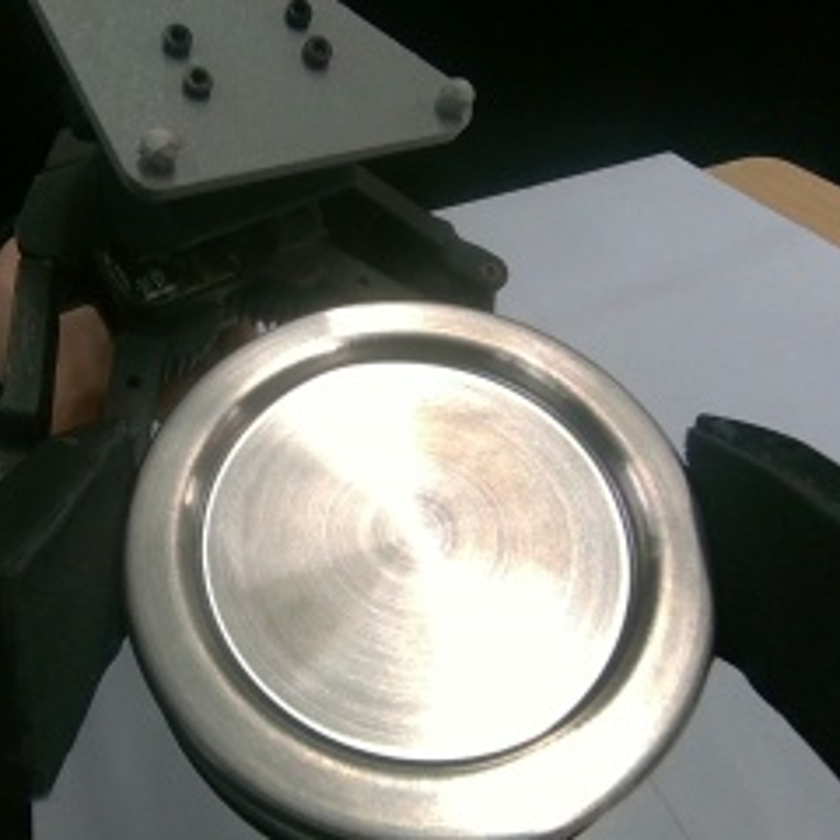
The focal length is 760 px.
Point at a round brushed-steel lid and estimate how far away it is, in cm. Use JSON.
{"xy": [418, 589], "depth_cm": 7.6}
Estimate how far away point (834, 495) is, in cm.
7.1
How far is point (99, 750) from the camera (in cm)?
27.5
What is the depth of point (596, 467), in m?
0.083
